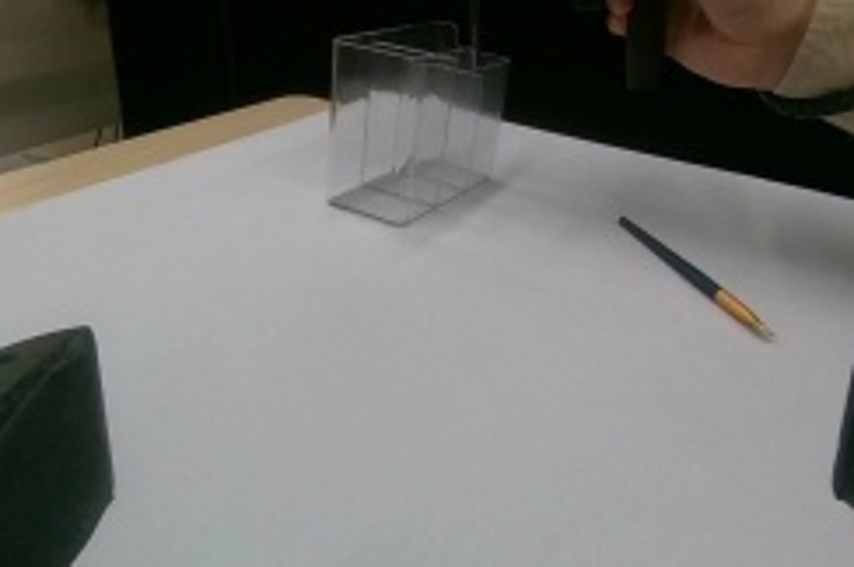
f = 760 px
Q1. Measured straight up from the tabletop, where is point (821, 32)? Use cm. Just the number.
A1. 13.2

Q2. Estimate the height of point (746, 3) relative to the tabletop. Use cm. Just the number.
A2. 14.2

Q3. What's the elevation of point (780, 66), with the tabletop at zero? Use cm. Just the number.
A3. 11.0

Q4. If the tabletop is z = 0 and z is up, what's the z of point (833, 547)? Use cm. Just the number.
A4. 0.0

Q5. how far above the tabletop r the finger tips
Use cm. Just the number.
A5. 12.1

